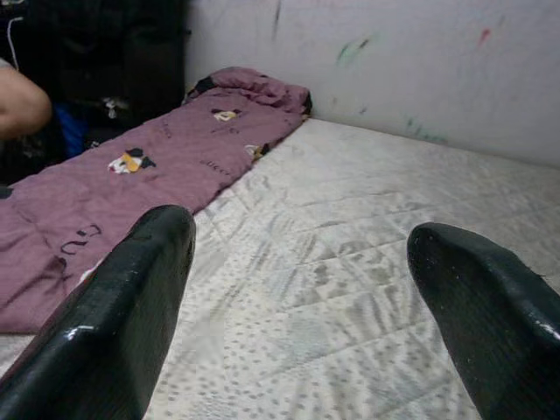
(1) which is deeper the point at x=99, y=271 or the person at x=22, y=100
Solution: person at x=22, y=100
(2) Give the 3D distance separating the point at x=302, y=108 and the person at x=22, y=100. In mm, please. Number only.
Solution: 894
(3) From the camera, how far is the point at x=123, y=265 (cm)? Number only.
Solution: 6.8
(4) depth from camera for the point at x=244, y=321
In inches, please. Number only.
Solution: 21.7
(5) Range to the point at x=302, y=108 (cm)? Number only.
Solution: 136.0
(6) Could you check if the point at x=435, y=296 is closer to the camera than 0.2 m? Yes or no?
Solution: yes
